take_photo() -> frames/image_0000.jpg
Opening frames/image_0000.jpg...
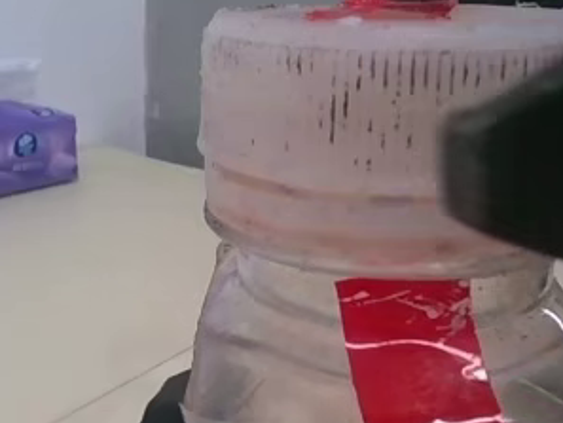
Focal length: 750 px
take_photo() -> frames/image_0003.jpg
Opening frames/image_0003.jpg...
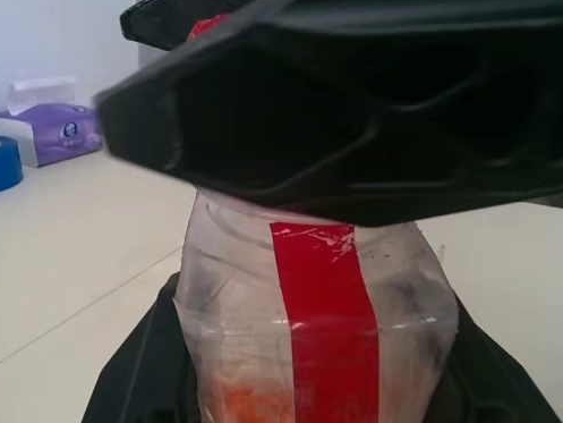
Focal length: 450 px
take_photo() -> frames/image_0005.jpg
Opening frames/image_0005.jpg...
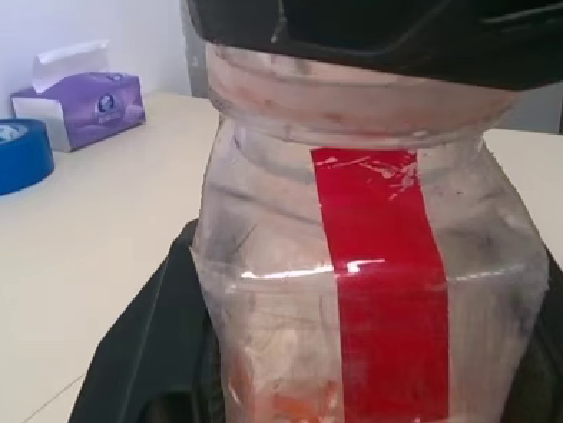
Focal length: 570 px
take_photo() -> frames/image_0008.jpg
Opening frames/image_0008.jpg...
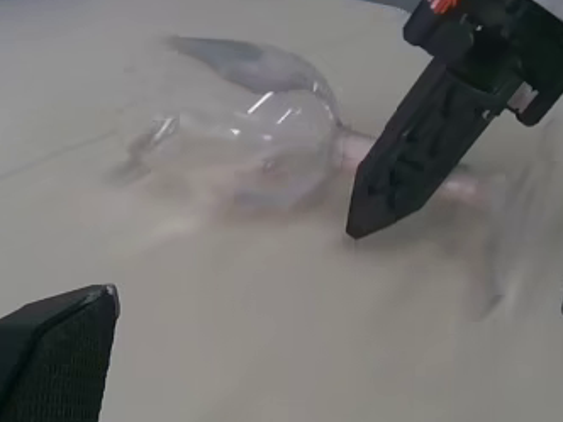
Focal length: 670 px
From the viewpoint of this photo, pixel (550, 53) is 23 cm away.
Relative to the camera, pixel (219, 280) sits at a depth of 24 cm.
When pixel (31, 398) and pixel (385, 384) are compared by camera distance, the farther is pixel (385, 384).
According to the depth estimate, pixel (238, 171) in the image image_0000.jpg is 6 cm from the camera.
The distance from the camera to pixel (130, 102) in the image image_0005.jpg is 67 cm.
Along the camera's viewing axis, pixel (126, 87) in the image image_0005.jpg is 67 cm out.
